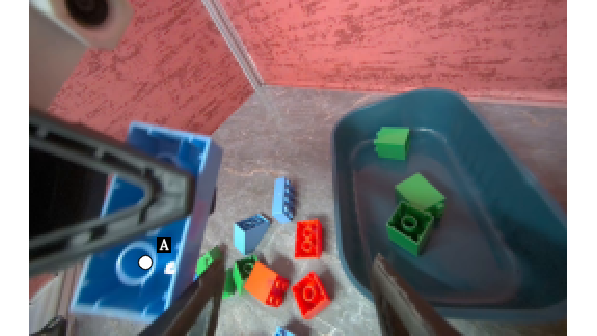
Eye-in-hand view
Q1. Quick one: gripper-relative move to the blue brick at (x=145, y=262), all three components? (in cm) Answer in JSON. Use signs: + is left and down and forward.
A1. {"left_cm": 5.7, "down_cm": -2.2, "forward_cm": -1.1}

